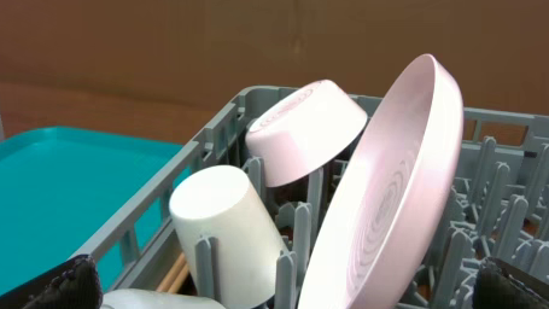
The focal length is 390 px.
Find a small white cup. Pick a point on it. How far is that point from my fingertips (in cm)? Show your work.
Where the fingertips would meet: at (284, 277), depth ≈ 9.5 cm
Small white cup: at (217, 208), depth ≈ 24.9 cm
Ahead = object depth − fingertip depth = 24.9 − 9.5 = 15.4 cm
Right of the fingertips ≈ -4.3 cm
Down from the fingertips ≈ 1.3 cm
Straight-line distance = √(ahead² + right² + down²) = √(15.4² + (-4.3)² + 1.3²) = 16.0 cm
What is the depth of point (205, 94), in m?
0.675
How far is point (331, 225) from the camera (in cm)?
30.7
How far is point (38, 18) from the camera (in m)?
0.715
